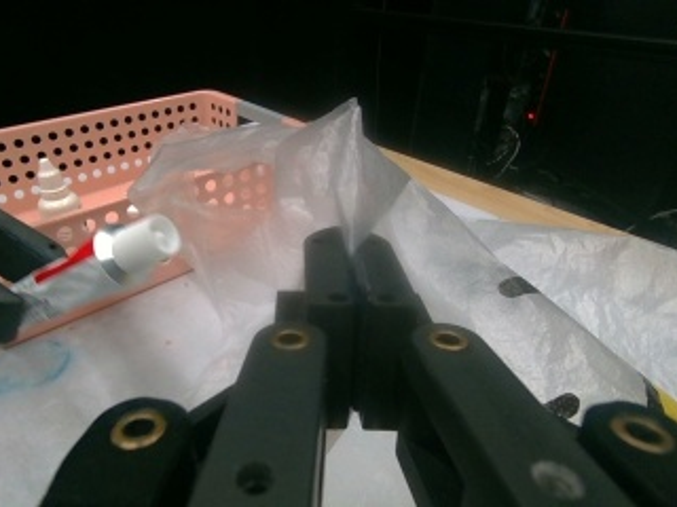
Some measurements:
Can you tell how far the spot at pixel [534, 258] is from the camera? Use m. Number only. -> 0.35
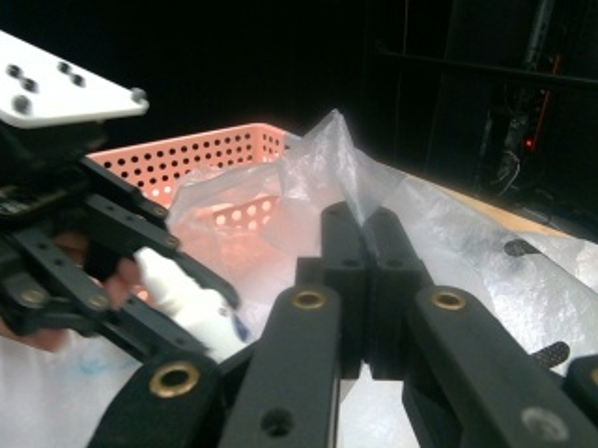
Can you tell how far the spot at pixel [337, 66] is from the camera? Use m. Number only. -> 1.33
